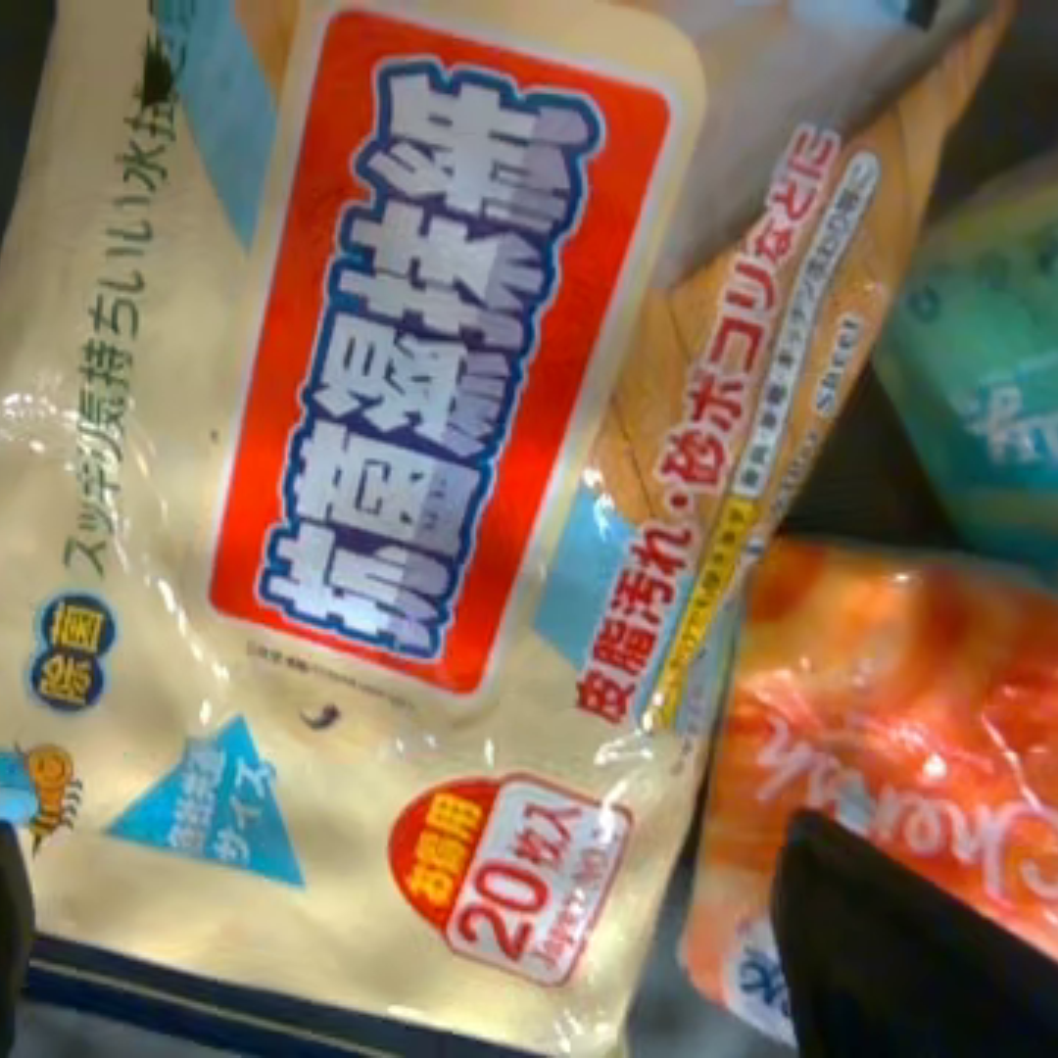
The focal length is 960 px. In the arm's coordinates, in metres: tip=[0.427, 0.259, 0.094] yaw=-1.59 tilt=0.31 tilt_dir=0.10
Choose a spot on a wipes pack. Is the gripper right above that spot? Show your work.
Wipes pack: pixel (101, 589)
Where the gripper would land: (411, 714)
Gap right in the picture ~ -0.046 m
Gap up in the picture ~ 0.017 m
Picture right, in the arm's axes = (cos(yaw), sin(yaw)) = (cos(-1.59), sin(-1.59)) = (-0.019, -1.000)
Picture up, in the arm's axes = (-sin(yaw), cos(yaw)) = (1.000, -0.019)
Move = gap right * picture right + gap up * picture up = -0.046 * (-0.019, -1.000) + 0.017 * (1.000, -0.019) = (0.018, 0.046) m
Target = tip + move = (0.427, 0.259) + (0.018, 0.046) = (0.445, 0.305) m
Distance to move = sqrt(0.018**2 + 0.046**2) = 0.049 m
Lined up (within 0.02 m)? 0.049 >= 0.02, so no
